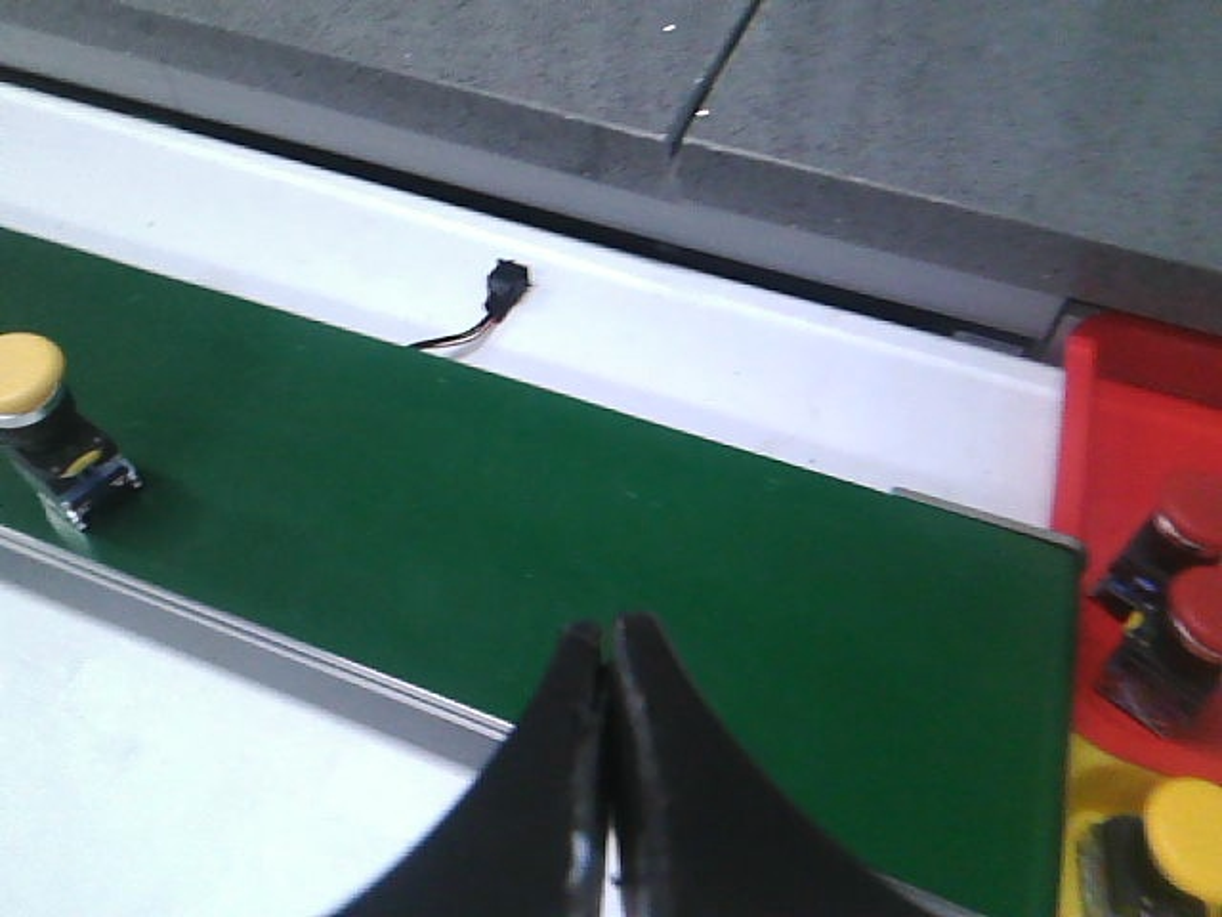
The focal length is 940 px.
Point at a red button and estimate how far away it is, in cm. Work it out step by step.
Position in the image: (1198, 587)
Endpoints: (1196, 568), (1196, 654)
Size in the image = 654 − 568 = 86 px
Physical size ≈ 3.2 cm
Depth = focal length × physical size ÷ size in the image = 940 × 3.2 ÷ 86 = 35.0 cm
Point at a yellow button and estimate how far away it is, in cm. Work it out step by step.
Position in the image: (31, 362)
Endpoints: (32, 335), (32, 411)
Size in the image = 411 − 335 = 76 px
Physical size ≈ 2.9 cm
Depth = focal length × physical size ÷ size in the image = 940 × 2.9 ÷ 76 = 35.9 cm
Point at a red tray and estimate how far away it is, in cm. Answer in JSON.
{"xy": [1142, 381], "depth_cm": 51.8}
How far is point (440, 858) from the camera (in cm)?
6.7
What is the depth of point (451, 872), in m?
0.065
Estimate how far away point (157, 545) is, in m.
0.378
